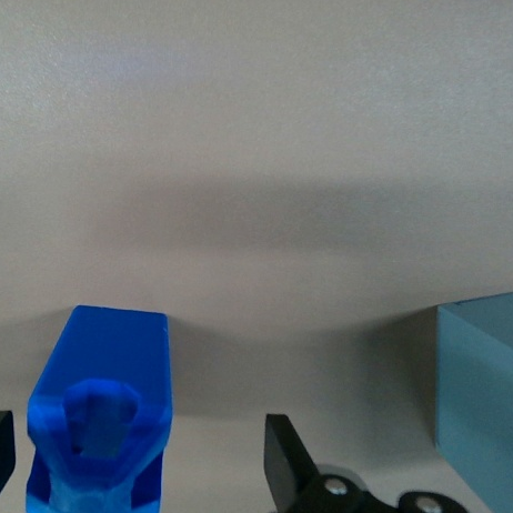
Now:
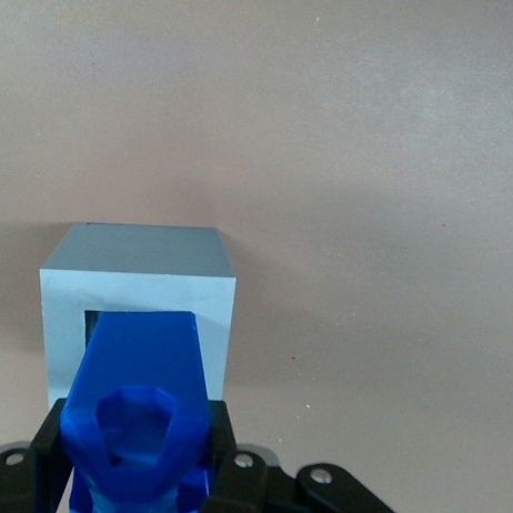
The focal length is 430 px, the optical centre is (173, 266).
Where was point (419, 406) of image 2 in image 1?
out of view
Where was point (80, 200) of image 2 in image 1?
[444, 279]
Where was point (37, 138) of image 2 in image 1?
[394, 218]
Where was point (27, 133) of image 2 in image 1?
[383, 215]
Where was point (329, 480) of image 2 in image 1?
on the gripper
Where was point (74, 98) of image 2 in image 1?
[440, 161]
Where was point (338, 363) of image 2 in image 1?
out of view
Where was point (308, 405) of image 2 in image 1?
out of view
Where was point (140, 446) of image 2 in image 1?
moved
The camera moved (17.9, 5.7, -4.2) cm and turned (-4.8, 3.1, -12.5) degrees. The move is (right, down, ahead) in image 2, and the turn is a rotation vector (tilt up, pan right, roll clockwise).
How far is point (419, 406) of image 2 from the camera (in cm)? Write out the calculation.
Match in image 1: out of view, so can't triangulate
Depth by eye ≈ 32.5 cm
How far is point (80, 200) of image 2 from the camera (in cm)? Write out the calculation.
Match in image 1: (444, 279)
Lens distortion: small
With the camera's turn undone = (444, 279) rotated by (4.8, -3.1, 12.5) degrees = (407, 297)
Parallax in x = 407 - 80 = 327 px
Pixels from centre = 407 - 173 = 234 px
Depth = (focal length · move right - pixels from centre · move ahead) / parallax = (430 · 17.9 - 234 · (-4.2)) / 327 = (7697 - (-982.8)) / 327 = 8679.8 / 327 = 26.5 cm
